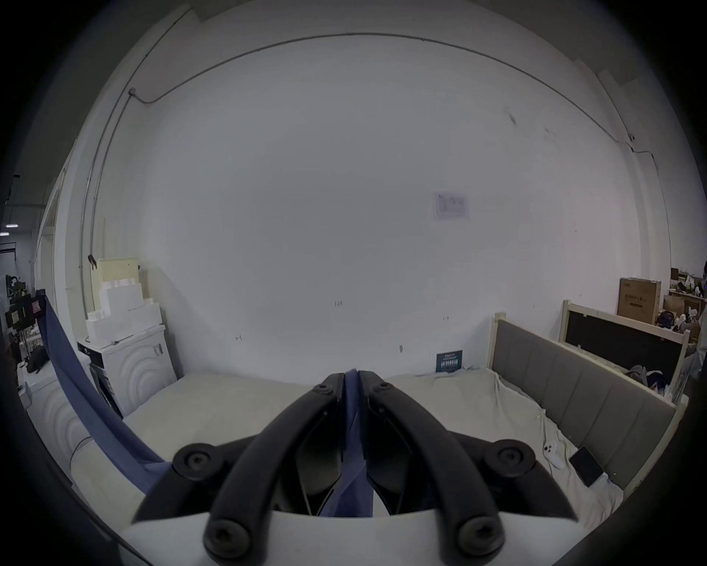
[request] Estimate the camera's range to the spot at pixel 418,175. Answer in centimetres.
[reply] Approximately 106.5 cm.
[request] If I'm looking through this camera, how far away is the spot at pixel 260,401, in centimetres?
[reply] Approximately 90.7 cm.
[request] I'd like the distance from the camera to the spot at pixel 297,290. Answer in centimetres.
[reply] Approximately 112.3 cm.
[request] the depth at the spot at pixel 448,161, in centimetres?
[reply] Approximately 105.3 cm.
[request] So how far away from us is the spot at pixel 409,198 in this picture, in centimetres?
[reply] Approximately 107.9 cm.
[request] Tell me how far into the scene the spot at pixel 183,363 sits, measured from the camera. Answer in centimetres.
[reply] Approximately 118.2 cm.
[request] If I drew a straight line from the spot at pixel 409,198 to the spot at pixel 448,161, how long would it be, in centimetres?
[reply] Approximately 37.8 cm.
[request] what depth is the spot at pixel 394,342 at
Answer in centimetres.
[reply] Approximately 114.8 cm.
